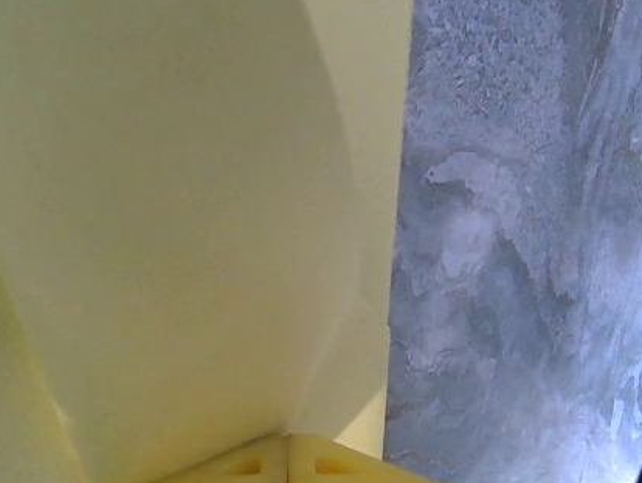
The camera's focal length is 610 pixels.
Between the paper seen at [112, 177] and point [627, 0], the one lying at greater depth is point [627, 0].
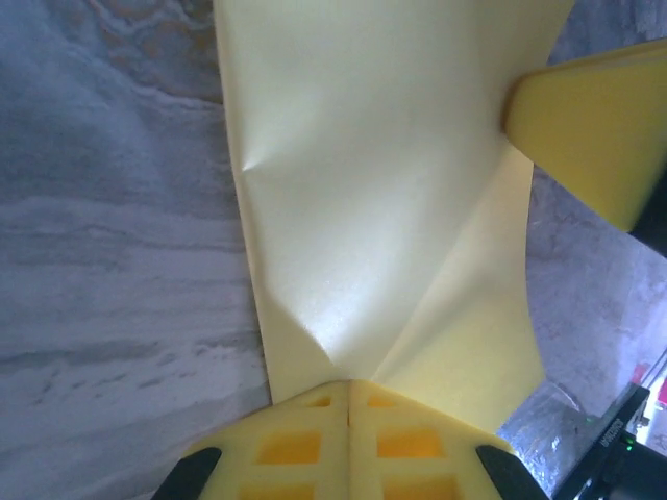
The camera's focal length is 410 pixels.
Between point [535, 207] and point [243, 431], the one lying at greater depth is point [535, 207].
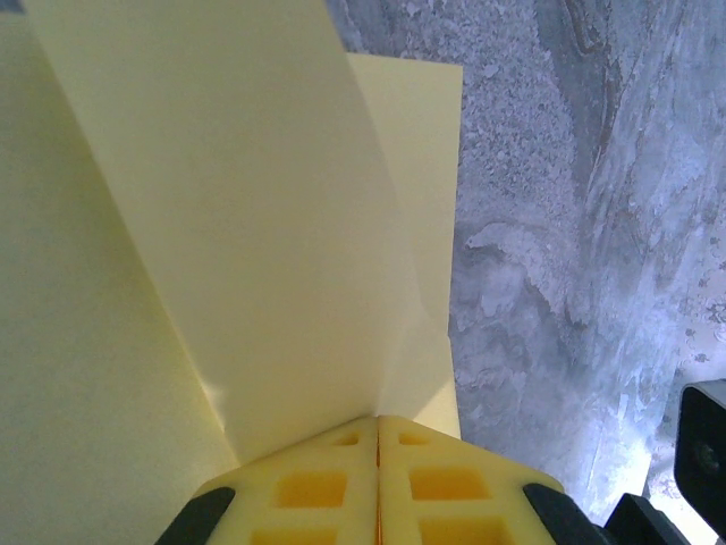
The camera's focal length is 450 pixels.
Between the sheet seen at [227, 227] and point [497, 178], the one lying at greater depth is point [497, 178].
